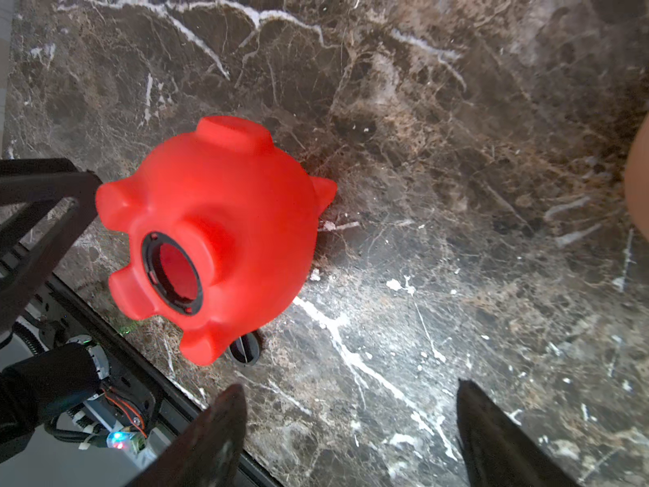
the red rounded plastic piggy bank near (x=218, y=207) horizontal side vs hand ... left
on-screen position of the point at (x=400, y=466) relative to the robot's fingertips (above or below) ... below
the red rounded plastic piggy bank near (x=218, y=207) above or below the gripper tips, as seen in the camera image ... above
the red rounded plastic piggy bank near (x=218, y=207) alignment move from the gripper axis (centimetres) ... left: 6, then up: 5
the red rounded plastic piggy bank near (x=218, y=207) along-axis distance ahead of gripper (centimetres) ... 5
